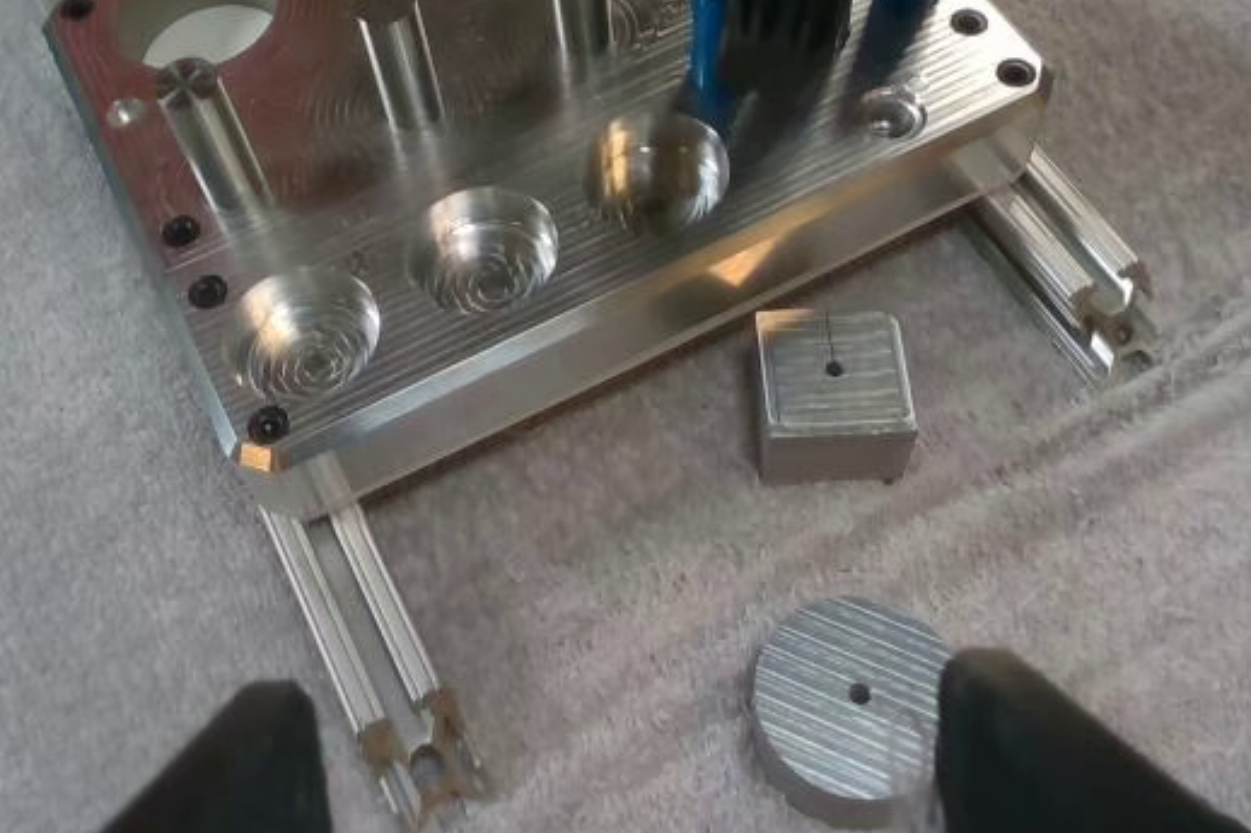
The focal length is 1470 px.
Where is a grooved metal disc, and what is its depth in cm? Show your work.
Pixel: (846, 677)
Edges: (826, 822), (861, 600)
Size in the image = √((861 − 826)² + (822 − 600)²) = 225 px
Physical size ≈ 5.3 cm
Depth = focal length × physical size ÷ size in the image = 1470 × 5.3 ÷ 225 = 34.6 cm
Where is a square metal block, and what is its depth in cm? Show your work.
Pixel: (836, 402)
Edges: (835, 314), (838, 478)
Size in the image = √((838 − 835)² + (478 − 314)²) = 164 px
Physical size ≈ 4.5 cm
Depth = focal length × physical size ÷ size in the image = 1470 × 4.5 ÷ 164 = 40.3 cm
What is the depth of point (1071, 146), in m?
0.47
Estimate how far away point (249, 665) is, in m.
0.40
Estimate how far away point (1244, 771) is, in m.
0.36
